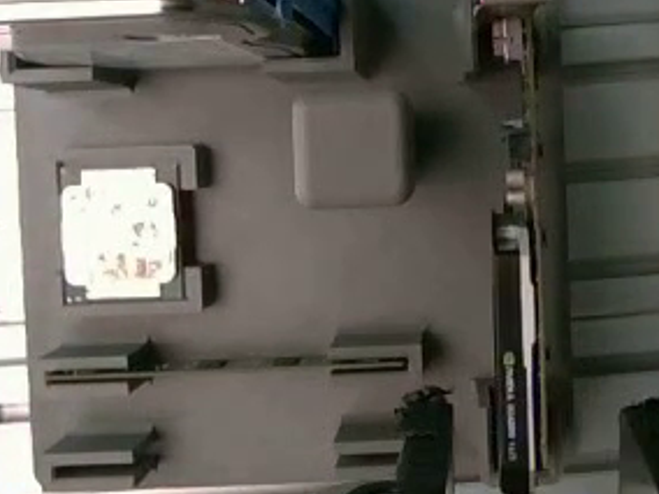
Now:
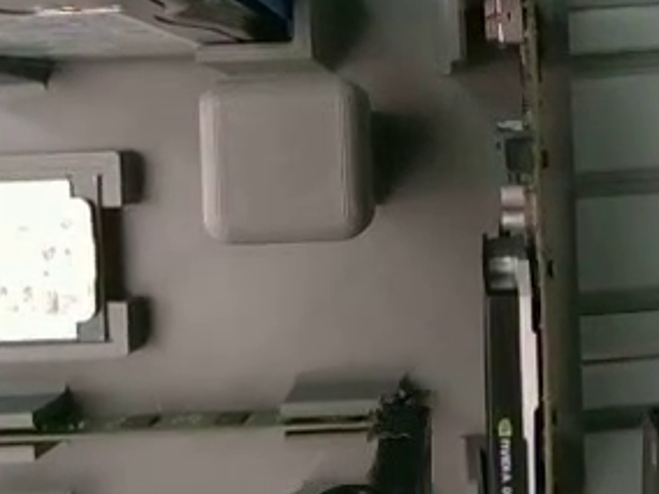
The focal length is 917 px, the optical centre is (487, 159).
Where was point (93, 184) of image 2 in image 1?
[174, 171]
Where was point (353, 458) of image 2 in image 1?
[386, 395]
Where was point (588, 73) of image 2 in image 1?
[576, 80]
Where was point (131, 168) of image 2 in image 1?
[203, 158]
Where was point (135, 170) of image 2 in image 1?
[206, 160]
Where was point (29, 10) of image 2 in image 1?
[154, 37]
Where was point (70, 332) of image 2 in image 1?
[155, 292]
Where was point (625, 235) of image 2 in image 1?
[607, 213]
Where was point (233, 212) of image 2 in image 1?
[317, 186]
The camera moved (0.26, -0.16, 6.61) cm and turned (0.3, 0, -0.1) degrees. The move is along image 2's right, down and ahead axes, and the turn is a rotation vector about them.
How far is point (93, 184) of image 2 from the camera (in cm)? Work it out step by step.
In image 1: (174, 171)
Lens distortion: small
Without the rotation = (174, 171) rotated by (-0.3, 0, 0.1) degrees = (174, 175)
Parallax in x = 174 - 93 = 81 px
Pixels from centre = 174 - 487 = -313 px
Depth = (focal length · move right - pixels from centre · move ahead) / parallax = (917 · 0.26 - (-313) · 6.61) / 81 = (238.42 - (-2068.93)) / 81 = 2307.35 / 81 = 28.5 cm
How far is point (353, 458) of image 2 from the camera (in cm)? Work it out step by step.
In image 1: (386, 395)
Lens distortion: small
Without the rotation = (386, 395) rotated by (-0.3, 0, 0.1) degrees = (385, 400)
Parallax in y = 400 - 458 = -58 px
Pixels from centre = 400 - 159 = 241 px
Depth = (focal length · move down - pixels from centre · move ahead) / parallax = (917 · (-0.16) - 241 · 6.61) / (-58) = (-146.72 - 1593.01) / (-58) = -1739.73 / (-58) = 30.0 cm
